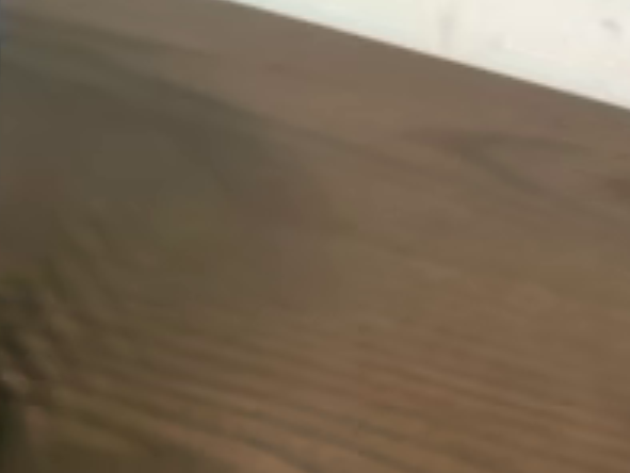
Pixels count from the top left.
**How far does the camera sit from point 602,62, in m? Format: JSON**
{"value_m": 0.578}

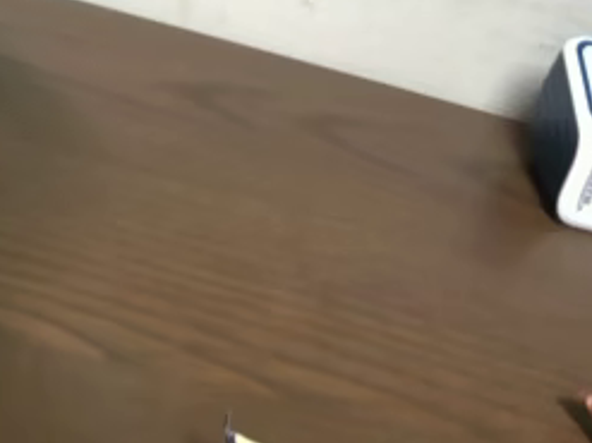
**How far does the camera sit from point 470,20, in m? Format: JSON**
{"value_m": 0.574}

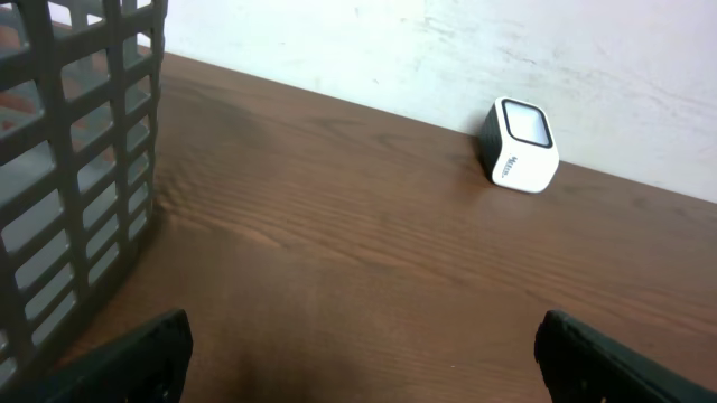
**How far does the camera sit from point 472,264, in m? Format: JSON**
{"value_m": 0.360}

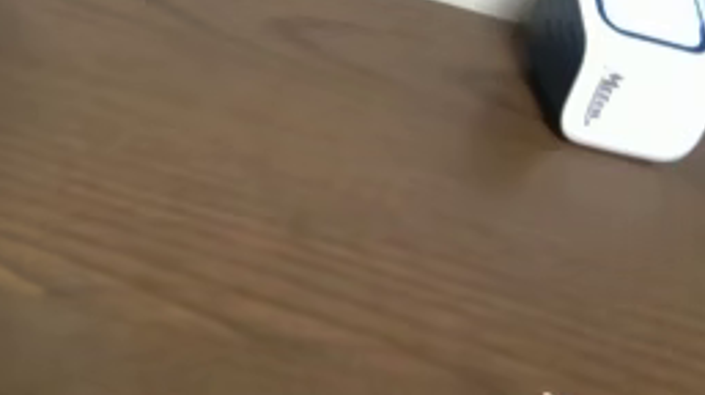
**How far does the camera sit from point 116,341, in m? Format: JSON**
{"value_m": 0.295}

